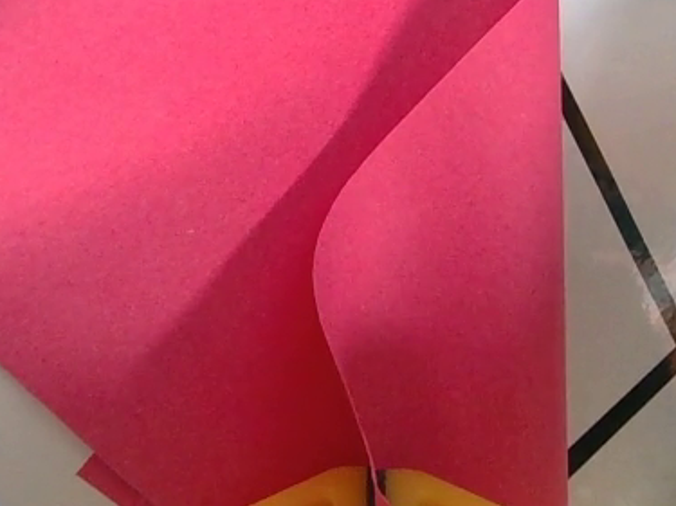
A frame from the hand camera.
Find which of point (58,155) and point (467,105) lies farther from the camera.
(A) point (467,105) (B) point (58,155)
(A) point (467,105)
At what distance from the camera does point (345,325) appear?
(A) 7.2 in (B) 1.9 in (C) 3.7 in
(C) 3.7 in
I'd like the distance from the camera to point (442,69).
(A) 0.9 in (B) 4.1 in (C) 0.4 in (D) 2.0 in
(B) 4.1 in
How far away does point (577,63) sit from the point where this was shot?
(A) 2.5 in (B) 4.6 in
(B) 4.6 in
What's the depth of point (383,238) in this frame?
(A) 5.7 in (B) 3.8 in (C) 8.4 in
(B) 3.8 in
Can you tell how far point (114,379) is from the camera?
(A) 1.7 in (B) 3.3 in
(B) 3.3 in
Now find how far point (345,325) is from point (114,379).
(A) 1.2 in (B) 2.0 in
(A) 1.2 in
